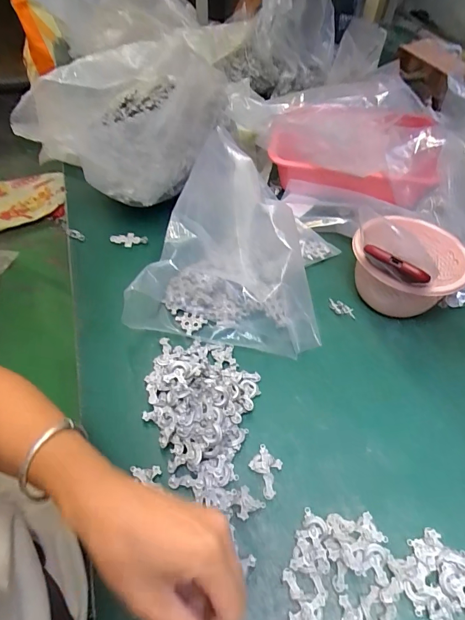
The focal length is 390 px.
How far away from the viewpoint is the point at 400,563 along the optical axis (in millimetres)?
352

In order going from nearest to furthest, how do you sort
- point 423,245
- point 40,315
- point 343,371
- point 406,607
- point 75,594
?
point 406,607 → point 75,594 → point 343,371 → point 423,245 → point 40,315

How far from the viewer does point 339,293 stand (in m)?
0.566

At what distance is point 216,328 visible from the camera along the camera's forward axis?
0.514 metres

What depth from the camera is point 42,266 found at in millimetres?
1664

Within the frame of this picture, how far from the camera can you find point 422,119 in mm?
774

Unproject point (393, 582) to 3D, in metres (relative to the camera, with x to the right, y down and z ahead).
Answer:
(0.139, 0.235, 0.338)

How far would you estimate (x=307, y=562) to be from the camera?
34.6 cm

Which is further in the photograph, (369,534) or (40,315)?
(40,315)

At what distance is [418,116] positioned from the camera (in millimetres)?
761

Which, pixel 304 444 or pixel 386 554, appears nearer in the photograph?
pixel 386 554

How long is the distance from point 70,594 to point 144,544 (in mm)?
268

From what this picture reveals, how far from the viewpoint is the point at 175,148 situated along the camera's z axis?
658 millimetres

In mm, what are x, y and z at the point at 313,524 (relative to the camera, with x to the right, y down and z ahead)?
(75, 199, 365)

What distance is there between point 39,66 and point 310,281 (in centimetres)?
147.5

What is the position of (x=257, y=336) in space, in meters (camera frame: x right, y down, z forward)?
(0.032, 0.034, 0.511)

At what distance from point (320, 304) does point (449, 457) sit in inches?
9.35

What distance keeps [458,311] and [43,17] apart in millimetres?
1562

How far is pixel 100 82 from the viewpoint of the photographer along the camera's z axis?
0.593 meters

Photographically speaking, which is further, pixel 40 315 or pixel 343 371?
pixel 40 315

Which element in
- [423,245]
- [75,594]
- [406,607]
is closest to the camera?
[406,607]

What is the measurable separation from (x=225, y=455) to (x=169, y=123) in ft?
1.710

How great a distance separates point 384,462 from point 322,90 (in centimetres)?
58.2
